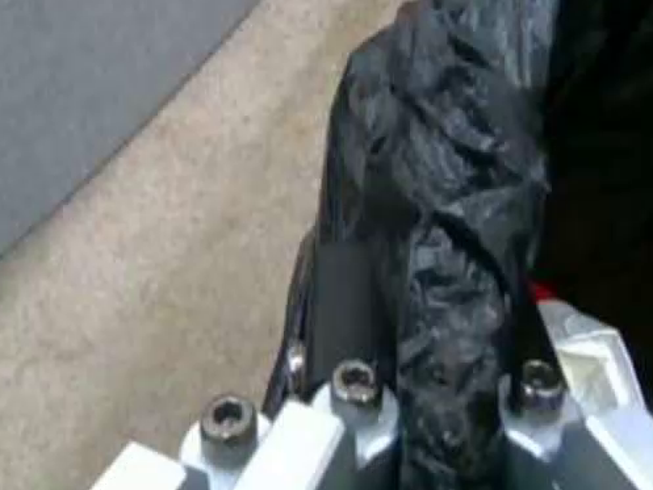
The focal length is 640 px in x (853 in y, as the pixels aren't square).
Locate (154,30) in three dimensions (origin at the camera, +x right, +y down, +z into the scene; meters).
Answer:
(-0.152, -0.144, 0.575)

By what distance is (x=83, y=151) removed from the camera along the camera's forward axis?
0.564 metres

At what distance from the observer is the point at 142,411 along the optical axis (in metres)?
0.480

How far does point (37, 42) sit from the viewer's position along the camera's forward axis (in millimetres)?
483

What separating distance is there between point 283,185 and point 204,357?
0.480 ft

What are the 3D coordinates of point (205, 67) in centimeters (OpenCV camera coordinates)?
(-12.1, -13.5, 65.4)

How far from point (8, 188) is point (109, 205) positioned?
0.274 ft

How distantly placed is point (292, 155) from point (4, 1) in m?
0.255

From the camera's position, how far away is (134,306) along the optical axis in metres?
0.523

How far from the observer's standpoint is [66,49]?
506mm

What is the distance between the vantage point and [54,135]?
20.88 inches

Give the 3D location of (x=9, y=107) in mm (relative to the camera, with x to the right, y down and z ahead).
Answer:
(-237, -78, 487)

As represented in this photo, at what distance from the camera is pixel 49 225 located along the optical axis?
559 mm

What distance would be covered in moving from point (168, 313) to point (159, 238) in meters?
0.060

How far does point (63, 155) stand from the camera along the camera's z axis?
0.547 meters

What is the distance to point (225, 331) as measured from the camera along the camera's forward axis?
51.3 cm
